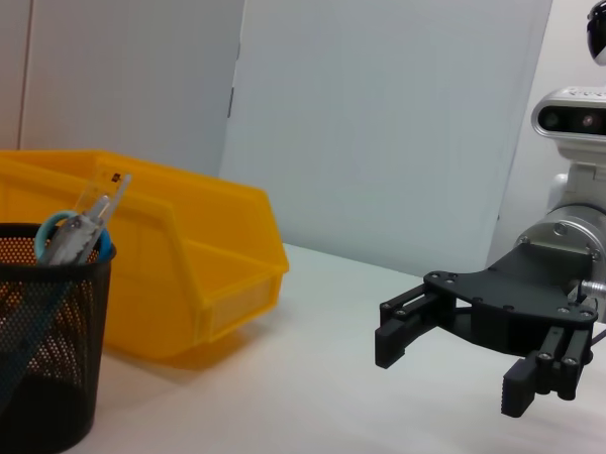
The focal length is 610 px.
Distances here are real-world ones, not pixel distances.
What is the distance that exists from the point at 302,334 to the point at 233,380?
0.123 metres

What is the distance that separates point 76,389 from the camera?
0.327m

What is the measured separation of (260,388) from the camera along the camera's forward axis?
17.21 inches

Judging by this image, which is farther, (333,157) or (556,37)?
(556,37)

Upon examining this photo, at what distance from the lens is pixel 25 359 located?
12.04 inches

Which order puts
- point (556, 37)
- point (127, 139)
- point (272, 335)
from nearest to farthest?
point (272, 335), point (127, 139), point (556, 37)

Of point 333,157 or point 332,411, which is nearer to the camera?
point 332,411

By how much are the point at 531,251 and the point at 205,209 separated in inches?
10.92

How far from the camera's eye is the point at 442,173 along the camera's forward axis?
82.7 cm

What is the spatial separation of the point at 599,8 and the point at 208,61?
147.9cm

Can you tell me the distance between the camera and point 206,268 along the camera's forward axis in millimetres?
546

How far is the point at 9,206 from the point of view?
46.5cm

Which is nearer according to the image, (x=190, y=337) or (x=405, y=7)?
(x=190, y=337)

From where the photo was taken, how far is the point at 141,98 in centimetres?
68.9

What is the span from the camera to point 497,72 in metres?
0.788

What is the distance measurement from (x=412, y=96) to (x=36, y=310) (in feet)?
2.059

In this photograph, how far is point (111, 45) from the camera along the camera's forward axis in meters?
0.618

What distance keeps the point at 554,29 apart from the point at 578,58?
0.455 feet

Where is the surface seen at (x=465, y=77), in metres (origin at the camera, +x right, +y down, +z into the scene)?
(0.208, -0.193, 0.799)

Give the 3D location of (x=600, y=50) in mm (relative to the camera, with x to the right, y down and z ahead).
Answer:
(875, -520, 1840)

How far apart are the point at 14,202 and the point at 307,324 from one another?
0.896 feet

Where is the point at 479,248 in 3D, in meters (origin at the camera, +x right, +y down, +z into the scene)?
(0.236, 0.029, 0.830)

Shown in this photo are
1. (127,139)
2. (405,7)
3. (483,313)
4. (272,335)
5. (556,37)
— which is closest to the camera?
(483,313)
